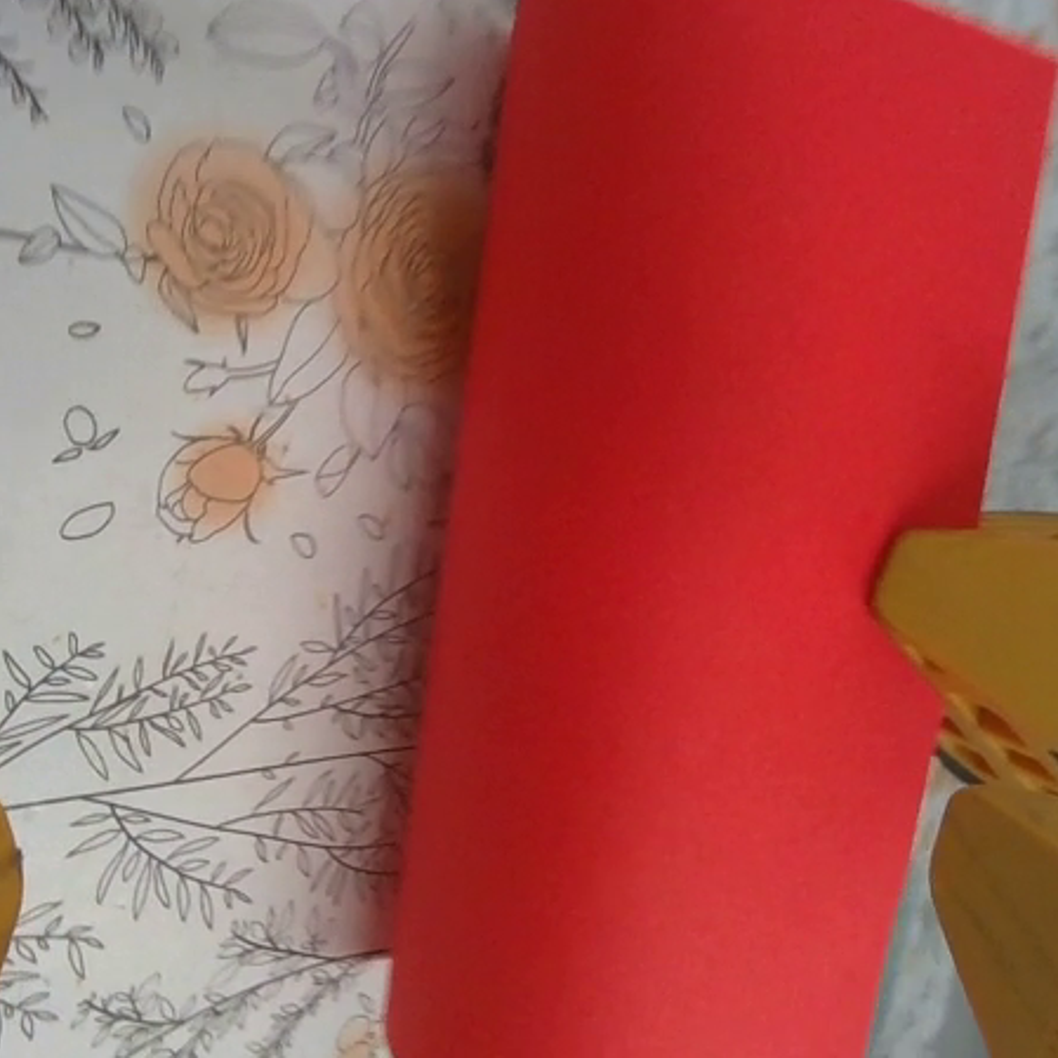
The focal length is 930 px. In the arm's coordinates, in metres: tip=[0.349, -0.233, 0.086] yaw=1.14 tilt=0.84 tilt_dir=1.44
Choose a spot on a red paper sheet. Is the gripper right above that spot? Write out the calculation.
Red paper sheet: pixel (771, 163)
Going straight down, the gripper lands at: (126, 655)
Error right in the picture ≈ 0.078 m
Error up in the picture ≈ 0.071 m
Picture right, in the arm's axes = (cos(yaw), sin(yaw)) = (cos(1.14), sin(1.14)) = (0.418, 0.909)
Picture up, in the arm's axes = (-sin(yaw), cos(yaw)) = (-0.909, 0.418)
Move = error right · picture right + error up · picture up = 0.078 · (0.418, 0.909) + 0.071 · (-0.909, 0.418) = (-0.032, 0.101) m
New position = tip + move = (0.349, -0.233) + (-0.032, 0.101) = (0.317, -0.132) m
Distance to move = √((-0.032)² + 0.101²) = 0.106 m
Lined up (within 0.02 m)? 0.106 ≥ 0.02, so no
